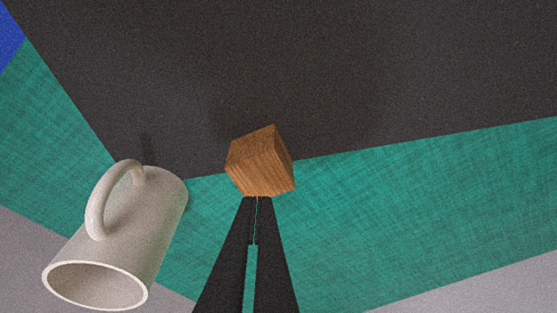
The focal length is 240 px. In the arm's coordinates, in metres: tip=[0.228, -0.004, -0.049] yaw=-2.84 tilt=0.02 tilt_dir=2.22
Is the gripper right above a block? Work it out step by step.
Block: at (260, 163)
Spot straight below the gripper: (260, 160)
Gap right in the image: about 0.000 m
Gap up in the image: about -0.003 m
Image right, in the arm's axes = (cos(yaw), sin(yaw)) = (cos(-2.84), sin(-2.84)) = (-0.955, -0.297)
Image up, in the arm's axes = (-sin(yaw), cos(yaw)) = (0.297, -0.955)
Move = gap right * image right + gap up * image up = 0.000 * (-0.955, -0.297) + (-0.003) * (0.297, -0.955) = (-0.001, 0.003) m
Goal = tip + move = (0.228, -0.004) + (-0.001, 0.003) = (0.227, -0.001) m
Length of the move = sqrt((-0.001)^2 + 0.003^2) = 0.003 m
Lined up (within 0.02 m)? 0.003 < 0.02, so yes
